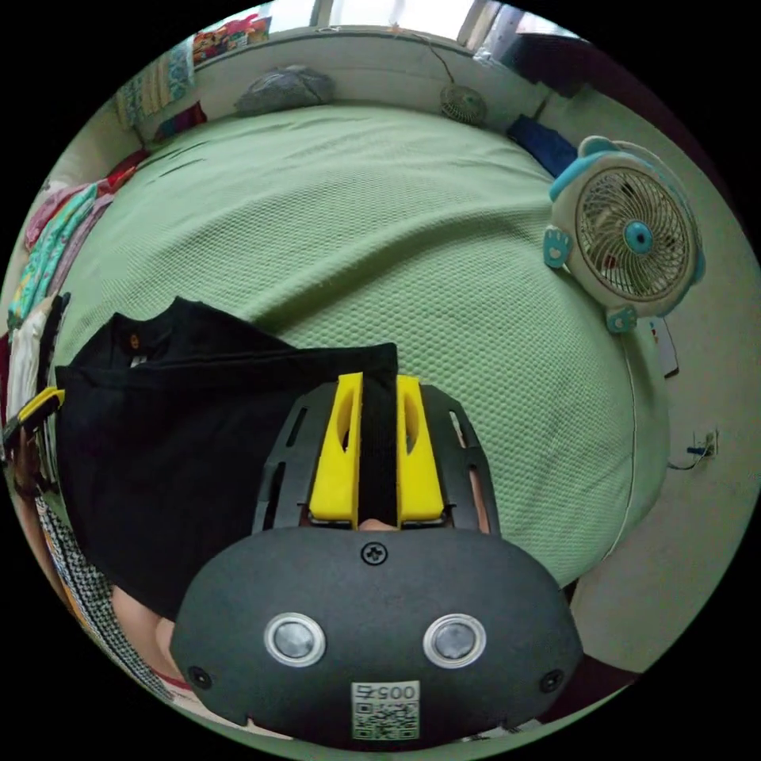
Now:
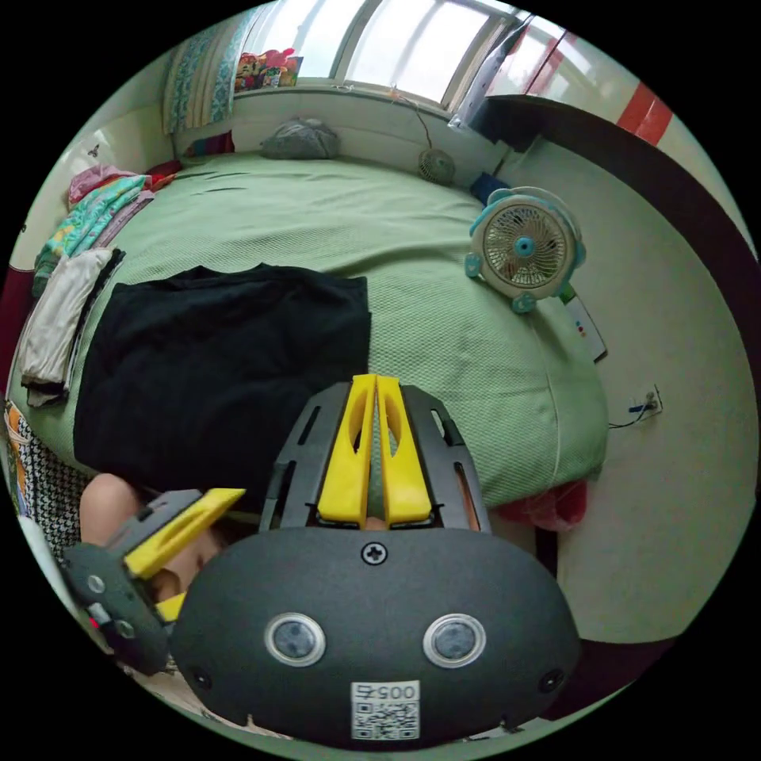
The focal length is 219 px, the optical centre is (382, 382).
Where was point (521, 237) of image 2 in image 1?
[634, 221]
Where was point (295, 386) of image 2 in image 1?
hidden
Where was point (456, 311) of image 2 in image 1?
[548, 351]
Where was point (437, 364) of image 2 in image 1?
[514, 479]
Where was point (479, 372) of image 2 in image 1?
[565, 462]
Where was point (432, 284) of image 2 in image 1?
[507, 295]
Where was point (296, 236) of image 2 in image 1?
[251, 217]
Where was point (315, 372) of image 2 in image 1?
hidden
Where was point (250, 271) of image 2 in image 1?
[166, 320]
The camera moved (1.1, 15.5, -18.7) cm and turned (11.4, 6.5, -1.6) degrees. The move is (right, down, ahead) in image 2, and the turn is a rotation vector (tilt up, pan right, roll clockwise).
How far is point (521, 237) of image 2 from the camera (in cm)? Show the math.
In image 1: (634, 221)
Lens distortion: too large to triangulate
Depth ≈ 38.2 cm
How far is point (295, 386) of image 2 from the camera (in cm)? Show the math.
In image 1: hidden, so can't triangulate
Depth ≈ 28.2 cm
